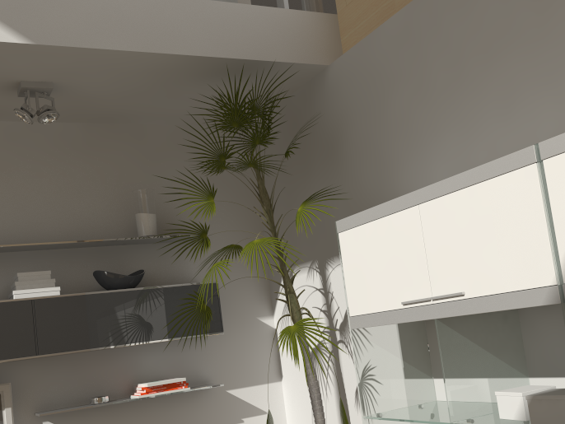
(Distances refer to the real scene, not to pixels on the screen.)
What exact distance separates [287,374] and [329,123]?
1.64 m

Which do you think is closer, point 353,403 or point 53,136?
point 353,403

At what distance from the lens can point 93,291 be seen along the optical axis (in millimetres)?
4293

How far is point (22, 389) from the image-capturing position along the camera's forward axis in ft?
13.2

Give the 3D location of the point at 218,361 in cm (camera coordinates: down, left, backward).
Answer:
(93, 39, -452)

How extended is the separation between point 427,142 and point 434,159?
9 cm

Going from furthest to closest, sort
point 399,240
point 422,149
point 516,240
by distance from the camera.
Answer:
1. point 422,149
2. point 399,240
3. point 516,240

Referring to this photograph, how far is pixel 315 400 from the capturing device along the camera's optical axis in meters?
3.71

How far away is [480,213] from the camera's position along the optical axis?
235cm

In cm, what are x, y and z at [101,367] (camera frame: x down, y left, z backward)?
(89, 103, -422)

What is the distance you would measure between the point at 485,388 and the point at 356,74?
70.6 inches

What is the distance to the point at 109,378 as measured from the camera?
423cm

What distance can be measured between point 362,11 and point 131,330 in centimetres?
212

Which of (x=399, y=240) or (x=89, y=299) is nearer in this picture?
(x=399, y=240)

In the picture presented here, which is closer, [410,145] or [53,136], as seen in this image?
[410,145]

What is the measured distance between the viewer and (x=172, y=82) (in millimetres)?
3977

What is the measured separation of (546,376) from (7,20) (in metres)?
2.68

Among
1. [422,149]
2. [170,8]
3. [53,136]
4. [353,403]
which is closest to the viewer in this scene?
[422,149]

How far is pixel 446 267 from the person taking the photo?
2.52 metres

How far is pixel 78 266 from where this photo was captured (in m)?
4.28

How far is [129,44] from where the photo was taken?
3.51 meters

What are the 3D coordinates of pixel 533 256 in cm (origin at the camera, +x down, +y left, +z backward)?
(13, -75, -215)

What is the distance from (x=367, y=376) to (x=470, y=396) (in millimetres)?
611
